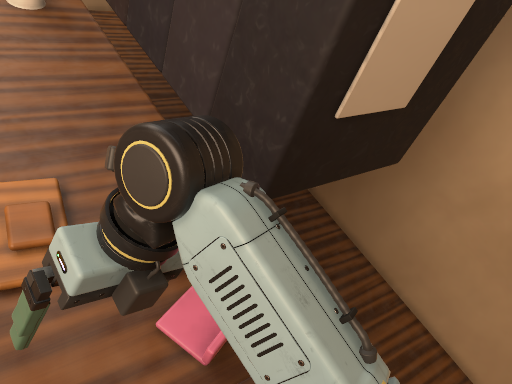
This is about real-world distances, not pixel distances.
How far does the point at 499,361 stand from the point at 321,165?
1174mm

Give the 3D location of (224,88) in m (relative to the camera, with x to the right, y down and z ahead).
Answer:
(-0.060, -0.198, 0.805)

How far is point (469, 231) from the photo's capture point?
146.6 cm

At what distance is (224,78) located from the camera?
0.80 m

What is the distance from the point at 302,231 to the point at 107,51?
114.5cm

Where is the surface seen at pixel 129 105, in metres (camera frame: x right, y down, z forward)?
(-0.269, -0.184, 0.894)

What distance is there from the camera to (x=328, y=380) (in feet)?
0.81

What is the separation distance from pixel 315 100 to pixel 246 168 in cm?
21.0

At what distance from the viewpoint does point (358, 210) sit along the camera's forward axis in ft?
6.07

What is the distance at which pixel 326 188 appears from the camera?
1.98m

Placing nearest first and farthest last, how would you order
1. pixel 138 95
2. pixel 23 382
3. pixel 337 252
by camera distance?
pixel 23 382 < pixel 138 95 < pixel 337 252

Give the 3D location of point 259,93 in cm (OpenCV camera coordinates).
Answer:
(0.6, -16.9, 72.4)

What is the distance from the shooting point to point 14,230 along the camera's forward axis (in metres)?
0.58

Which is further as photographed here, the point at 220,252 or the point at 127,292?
the point at 127,292

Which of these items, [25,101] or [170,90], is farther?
[170,90]

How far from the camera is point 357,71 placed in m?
0.66

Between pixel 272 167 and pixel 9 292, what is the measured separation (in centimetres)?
43.6

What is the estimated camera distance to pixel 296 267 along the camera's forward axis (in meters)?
0.27

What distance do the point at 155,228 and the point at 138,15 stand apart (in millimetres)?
895

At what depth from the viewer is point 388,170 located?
1.68 metres

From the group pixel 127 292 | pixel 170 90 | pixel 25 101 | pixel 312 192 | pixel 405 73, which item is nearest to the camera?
pixel 127 292

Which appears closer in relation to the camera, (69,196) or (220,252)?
(220,252)

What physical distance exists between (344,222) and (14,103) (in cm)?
146.1
